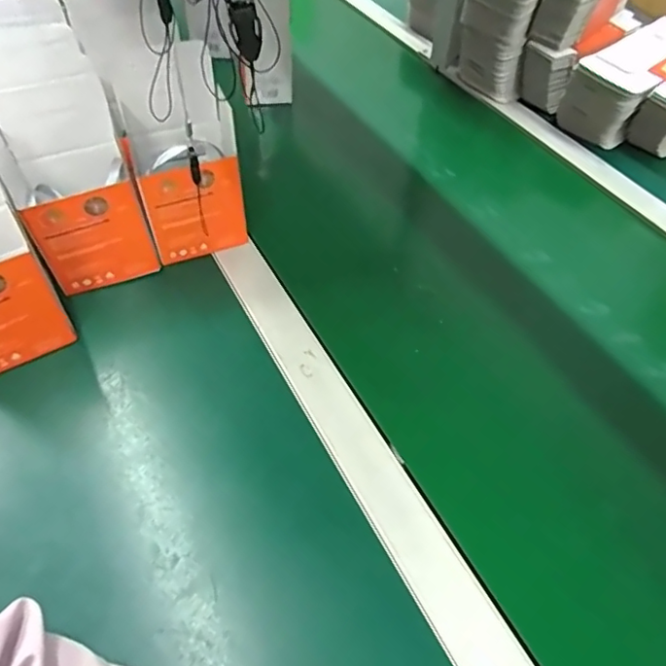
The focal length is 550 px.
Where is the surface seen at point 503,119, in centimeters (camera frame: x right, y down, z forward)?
(23.8, -29.9, 75.7)

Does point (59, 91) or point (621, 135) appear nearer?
point (59, 91)

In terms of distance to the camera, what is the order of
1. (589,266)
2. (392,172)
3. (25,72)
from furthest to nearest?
(392,172) → (589,266) → (25,72)

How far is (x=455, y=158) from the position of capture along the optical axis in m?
0.862

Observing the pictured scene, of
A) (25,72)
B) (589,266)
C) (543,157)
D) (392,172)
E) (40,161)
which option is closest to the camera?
(25,72)

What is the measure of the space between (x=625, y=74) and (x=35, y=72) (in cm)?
64.0

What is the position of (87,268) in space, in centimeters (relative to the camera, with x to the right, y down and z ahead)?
(-21.7, -5.7, 48.9)

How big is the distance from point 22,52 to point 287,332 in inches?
11.97

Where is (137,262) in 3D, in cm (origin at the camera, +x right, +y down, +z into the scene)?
(-18.0, -6.5, 50.9)

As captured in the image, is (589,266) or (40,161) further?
(589,266)

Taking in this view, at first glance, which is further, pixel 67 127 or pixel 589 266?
pixel 589 266

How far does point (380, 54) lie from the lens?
1.003m

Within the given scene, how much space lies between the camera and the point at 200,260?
53.8 cm

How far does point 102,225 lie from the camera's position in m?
0.464

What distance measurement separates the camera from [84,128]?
1.485 ft

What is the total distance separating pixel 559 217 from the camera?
0.834m

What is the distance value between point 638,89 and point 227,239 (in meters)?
0.520

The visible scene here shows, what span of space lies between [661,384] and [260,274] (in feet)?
1.238

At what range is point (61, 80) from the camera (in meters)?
0.425

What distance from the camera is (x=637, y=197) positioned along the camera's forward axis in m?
0.650

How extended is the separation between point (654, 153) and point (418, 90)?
0.381 metres

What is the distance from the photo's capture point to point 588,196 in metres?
0.801

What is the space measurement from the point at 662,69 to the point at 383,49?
49.8 cm
